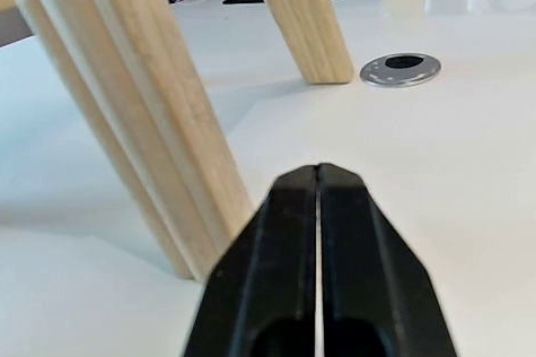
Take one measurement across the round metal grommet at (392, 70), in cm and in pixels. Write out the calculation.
True size ≈ 5.8 cm
Endpoints: (360, 70), (439, 70)
Size in pixels = 439 − 360 = 79 px
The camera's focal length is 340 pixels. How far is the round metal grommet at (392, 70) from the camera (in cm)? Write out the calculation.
Depth = focal length × true size / size in pixels = 340 × 5.8 / 79 = 25.0 cm
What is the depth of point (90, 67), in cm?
9.4
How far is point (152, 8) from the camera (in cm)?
9.6
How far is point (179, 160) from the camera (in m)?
0.11
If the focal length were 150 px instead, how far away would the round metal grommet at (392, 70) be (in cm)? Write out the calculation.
Depth = focal length × true size / size in pixels = 150 × 5.8 / 79 = 11.0 cm
